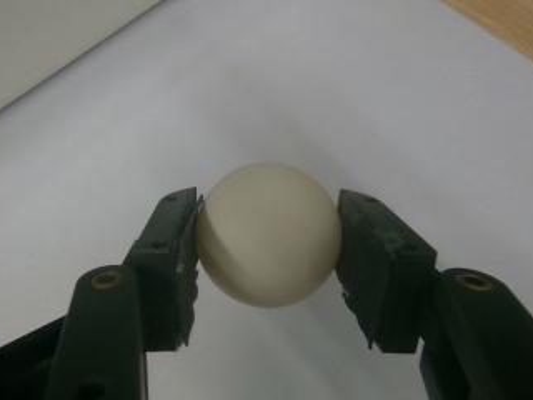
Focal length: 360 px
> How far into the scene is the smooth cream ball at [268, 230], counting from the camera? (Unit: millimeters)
91 millimetres
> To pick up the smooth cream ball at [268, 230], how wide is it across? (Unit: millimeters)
37 millimetres
